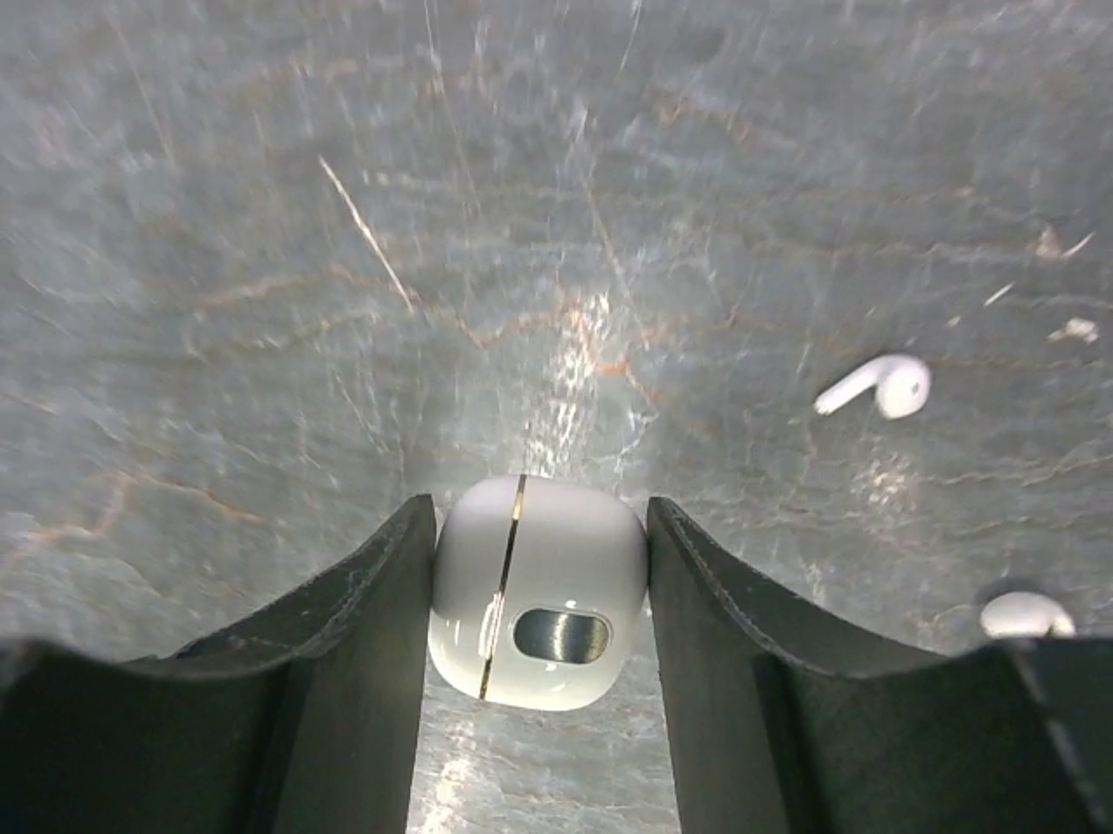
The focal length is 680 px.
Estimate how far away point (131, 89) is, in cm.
28.0
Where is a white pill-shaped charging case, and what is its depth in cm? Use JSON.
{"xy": [543, 563], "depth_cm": 13.6}
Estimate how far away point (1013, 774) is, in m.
0.036
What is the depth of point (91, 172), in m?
0.293
